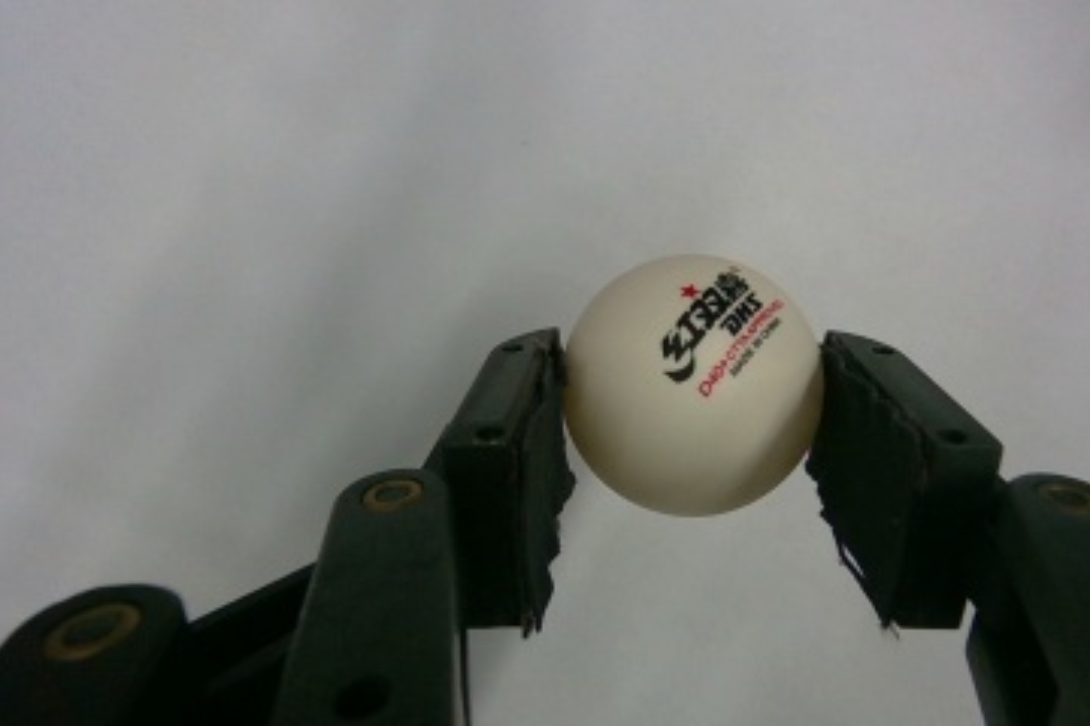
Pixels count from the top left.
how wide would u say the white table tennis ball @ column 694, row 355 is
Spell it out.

Thirty-seven millimetres

